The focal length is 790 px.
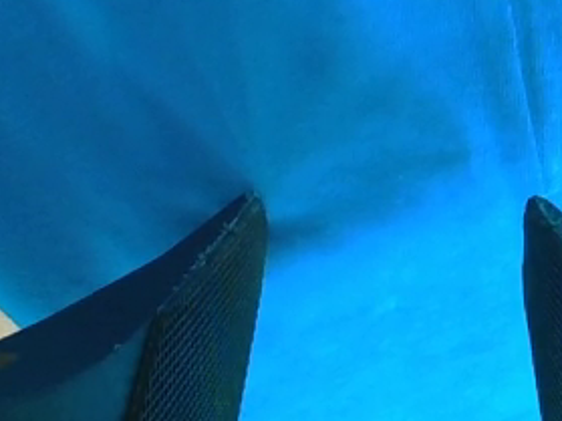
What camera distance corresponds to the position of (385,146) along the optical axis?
15.2cm

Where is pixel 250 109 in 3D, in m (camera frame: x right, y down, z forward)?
(-0.005, -0.018, 0.138)

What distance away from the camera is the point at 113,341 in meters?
0.085

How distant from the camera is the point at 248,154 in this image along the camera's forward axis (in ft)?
0.473

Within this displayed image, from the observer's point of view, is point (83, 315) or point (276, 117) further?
point (276, 117)

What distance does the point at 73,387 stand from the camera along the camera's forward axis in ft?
0.224

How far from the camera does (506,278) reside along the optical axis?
0.189 metres

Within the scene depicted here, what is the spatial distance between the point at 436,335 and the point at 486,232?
0.105ft

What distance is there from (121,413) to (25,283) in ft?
0.232

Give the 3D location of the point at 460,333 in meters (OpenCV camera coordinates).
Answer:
(0.045, 0.030, 0.197)

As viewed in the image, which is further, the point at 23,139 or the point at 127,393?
the point at 23,139

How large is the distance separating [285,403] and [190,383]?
9.7 centimetres

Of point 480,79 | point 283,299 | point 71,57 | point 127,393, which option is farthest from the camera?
point 283,299

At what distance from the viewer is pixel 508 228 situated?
17.8 cm

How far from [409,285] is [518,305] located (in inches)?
1.43

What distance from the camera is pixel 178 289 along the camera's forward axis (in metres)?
0.101

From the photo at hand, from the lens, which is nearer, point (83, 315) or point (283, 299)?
point (83, 315)

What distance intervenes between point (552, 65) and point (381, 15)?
41 millimetres

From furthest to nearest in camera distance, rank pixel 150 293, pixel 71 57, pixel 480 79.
pixel 480 79
pixel 71 57
pixel 150 293

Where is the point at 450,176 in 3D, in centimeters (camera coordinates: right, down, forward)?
(3.5, -0.7, 16.3)

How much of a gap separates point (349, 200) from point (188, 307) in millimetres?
65

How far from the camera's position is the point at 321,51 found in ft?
0.443

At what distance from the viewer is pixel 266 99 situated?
0.138 meters
